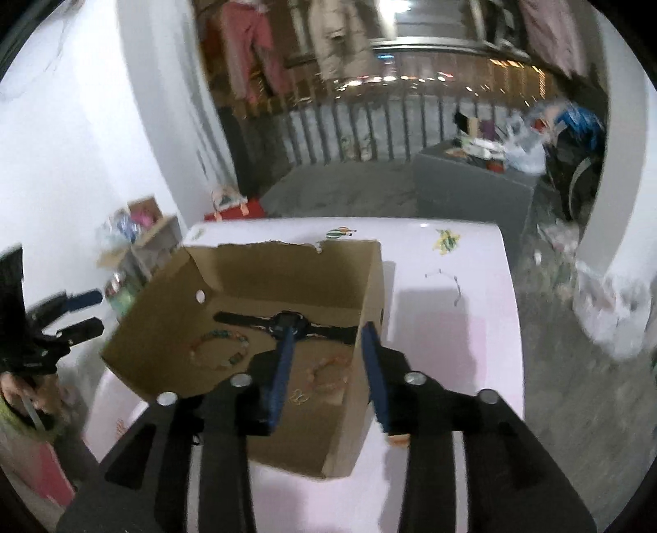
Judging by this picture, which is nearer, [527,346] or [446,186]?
[527,346]

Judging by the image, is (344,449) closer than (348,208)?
Yes

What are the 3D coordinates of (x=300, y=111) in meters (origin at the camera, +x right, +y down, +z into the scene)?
(-0.230, -1.372, 1.851)

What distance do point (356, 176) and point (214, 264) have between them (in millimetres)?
1687

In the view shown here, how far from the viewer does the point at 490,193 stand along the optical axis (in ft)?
2.500

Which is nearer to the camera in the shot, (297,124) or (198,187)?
(198,187)

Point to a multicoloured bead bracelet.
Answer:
(219, 348)

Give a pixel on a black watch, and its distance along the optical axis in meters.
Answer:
[287, 321], 0.310 meters

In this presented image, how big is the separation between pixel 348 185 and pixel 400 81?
3.151 ft

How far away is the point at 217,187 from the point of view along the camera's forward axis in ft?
4.180

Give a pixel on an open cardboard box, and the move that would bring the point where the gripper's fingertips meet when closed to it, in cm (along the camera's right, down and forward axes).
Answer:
(164,328), offset (-23.8, 4.7, 17.6)

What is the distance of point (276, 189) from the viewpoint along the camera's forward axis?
1924 millimetres

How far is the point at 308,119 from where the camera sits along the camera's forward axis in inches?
74.49

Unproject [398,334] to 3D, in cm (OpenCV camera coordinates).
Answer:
(8.5, 7.5, 28.4)

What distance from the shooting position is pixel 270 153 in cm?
220.3

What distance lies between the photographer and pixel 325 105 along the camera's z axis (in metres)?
1.764

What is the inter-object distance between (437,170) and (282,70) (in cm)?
147.8

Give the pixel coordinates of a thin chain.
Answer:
[458, 290]

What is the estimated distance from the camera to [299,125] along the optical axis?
1.948m

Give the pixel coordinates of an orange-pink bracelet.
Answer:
(328,369)

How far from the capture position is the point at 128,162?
0.941 meters

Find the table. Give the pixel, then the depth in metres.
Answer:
(451, 335), 0.265 metres

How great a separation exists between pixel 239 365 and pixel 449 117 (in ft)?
6.820
